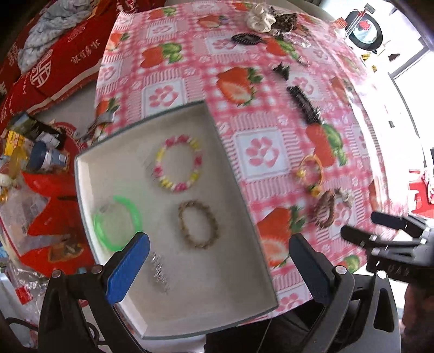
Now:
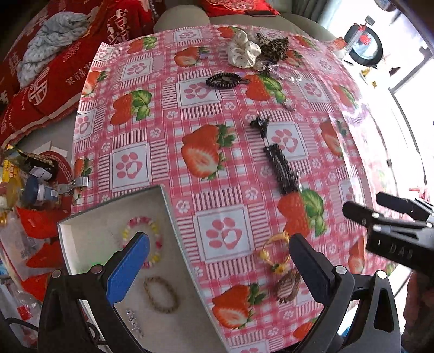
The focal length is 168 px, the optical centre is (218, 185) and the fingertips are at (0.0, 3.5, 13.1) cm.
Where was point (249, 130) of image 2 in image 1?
[273, 74]
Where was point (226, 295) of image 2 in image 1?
[268, 220]
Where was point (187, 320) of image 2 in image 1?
[226, 255]
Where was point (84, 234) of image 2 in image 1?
[107, 166]
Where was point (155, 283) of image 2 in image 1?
[191, 208]
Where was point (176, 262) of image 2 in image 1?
[217, 180]
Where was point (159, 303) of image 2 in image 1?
[194, 235]
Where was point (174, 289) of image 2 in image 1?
[214, 214]
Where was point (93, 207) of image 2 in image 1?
[124, 130]
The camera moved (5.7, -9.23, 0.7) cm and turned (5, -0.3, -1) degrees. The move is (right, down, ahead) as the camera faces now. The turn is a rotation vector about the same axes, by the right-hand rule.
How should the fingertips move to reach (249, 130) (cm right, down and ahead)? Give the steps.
In image 1: (273, 74)
Lens distortion: too large to triangulate
Depth ≈ 25.7 cm
Right of the camera ≈ 4.9 cm
Down from the camera ≈ -9.0 cm
Offset = (right, down, depth) − fingertips = (4.9, -9.0, 25.7) − (0.0, 3.5, 13.1) = (4.9, -12.5, 12.6) cm
Between the fingers? no
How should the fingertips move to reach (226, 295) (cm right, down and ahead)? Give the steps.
In image 1: (268, 220)
Lens distortion: too large to triangulate
Depth ≈ 20.6 cm
Right of the camera ≈ 1.1 cm
Down from the camera ≈ 16.0 cm
Offset = (right, down, depth) − fingertips = (1.1, 16.0, 20.6) − (0.0, 3.5, 13.1) = (1.1, 12.5, 7.5) cm
Between the fingers? no
